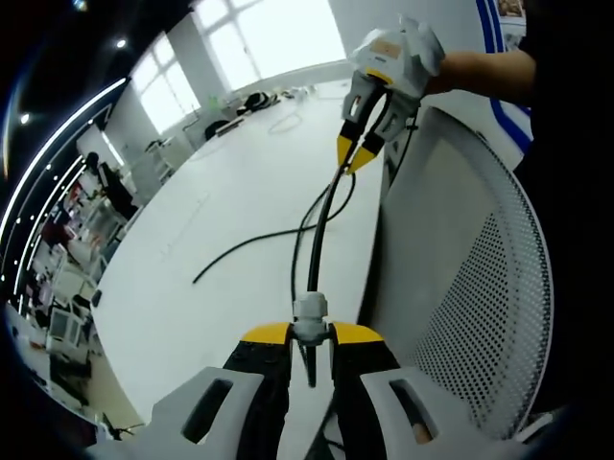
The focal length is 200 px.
What's the distance to the spot at pixel (145, 188) from the camera position (cm)?
=> About 112.6 centimeters.
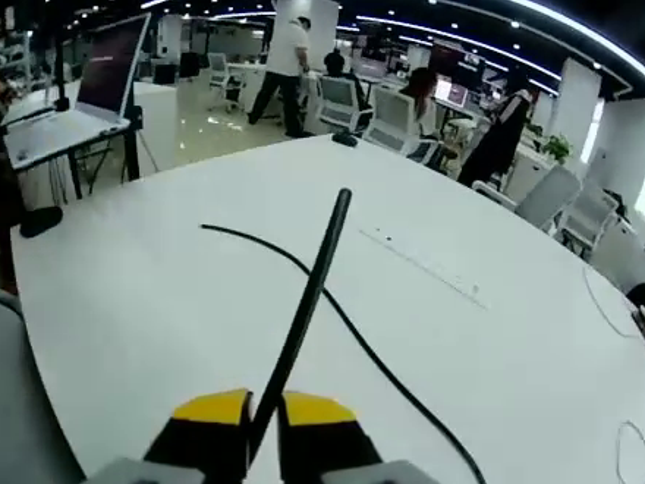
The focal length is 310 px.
What's the distance to the spot at pixel (271, 279) from the camera position (cm)?
=> About 44.3 centimeters.
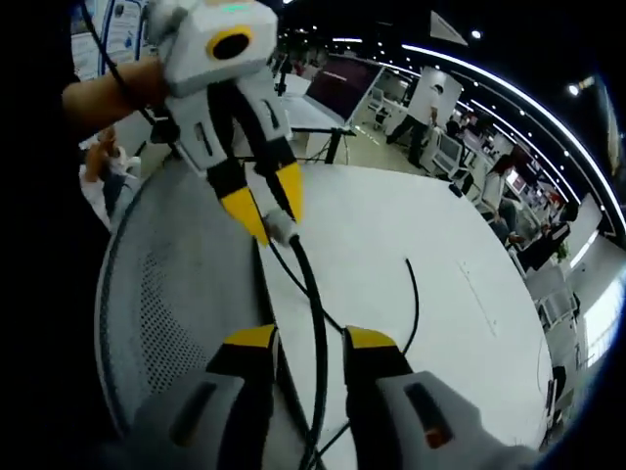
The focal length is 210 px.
What's the distance to the spot at pixel (311, 383) from the camera position (cm)?
=> About 25.4 centimeters.
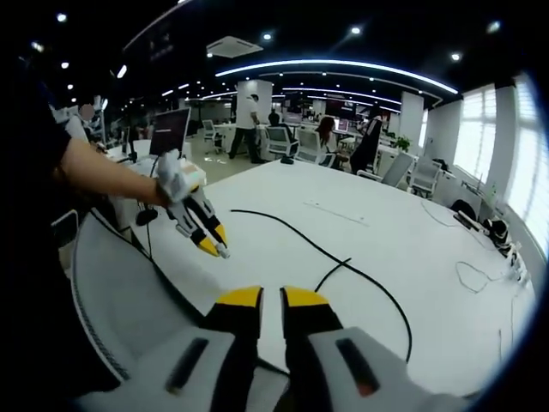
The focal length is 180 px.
What's the distance to the spot at pixel (267, 130) from the camera position (cm)?
=> About 303.3 centimeters.
